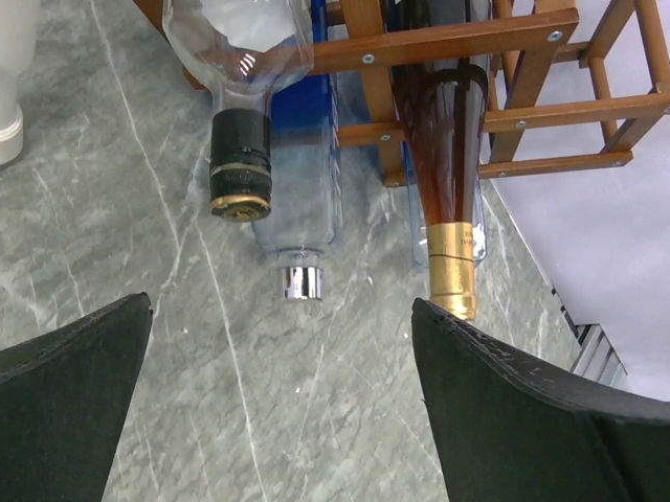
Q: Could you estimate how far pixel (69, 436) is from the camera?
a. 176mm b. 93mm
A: b.
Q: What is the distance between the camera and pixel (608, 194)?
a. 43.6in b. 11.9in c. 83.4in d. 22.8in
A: d.
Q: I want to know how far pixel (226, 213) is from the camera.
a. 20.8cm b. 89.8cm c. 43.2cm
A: a.
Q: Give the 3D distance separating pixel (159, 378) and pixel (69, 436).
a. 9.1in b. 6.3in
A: a.
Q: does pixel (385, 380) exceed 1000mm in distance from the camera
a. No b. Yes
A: a.
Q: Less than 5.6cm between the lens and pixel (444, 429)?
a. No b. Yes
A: a.
